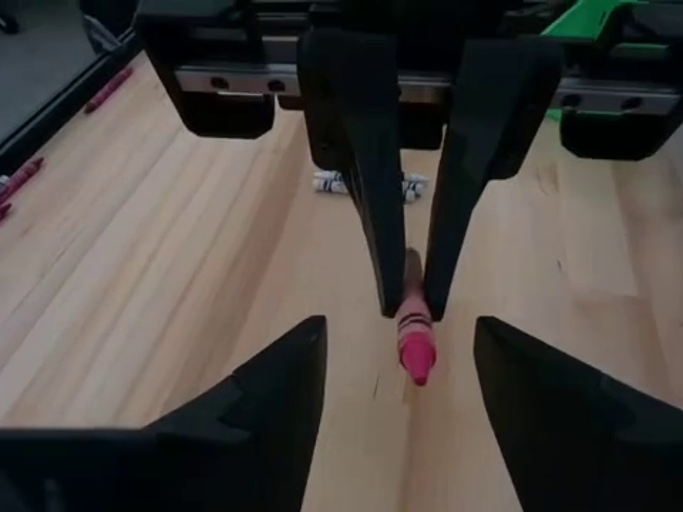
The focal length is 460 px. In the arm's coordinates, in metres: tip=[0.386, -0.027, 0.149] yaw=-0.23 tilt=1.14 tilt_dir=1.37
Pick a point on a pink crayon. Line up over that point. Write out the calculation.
Pink crayon: pixel (413, 315)
Spot straight below the gripper: (409, 340)
Offset right in the picture: about 0.001 m
Offset up in the picture: about 0.005 m
Picture right, in the arm's axes = (cos(yaw), sin(yaw)) = (cos(-0.23), sin(-0.23)) = (0.974, -0.228)
Picture up, in the arm's axes = (-sin(yaw), cos(yaw)) = (0.228, 0.974)
Move = offset right * picture right + offset up * picture up = 0.001 * (0.974, -0.228) + 0.005 * (0.228, 0.974) = (0.002, 0.005) m
New position = tip + move = (0.386, -0.027) + (0.002, 0.005) = (0.388, -0.022) m
Length of the move = sqrt(0.002^2 + 0.005^2) = 0.005 m
Lined up before moving (within 0.02 m)? 0.005 < 0.02, so yes
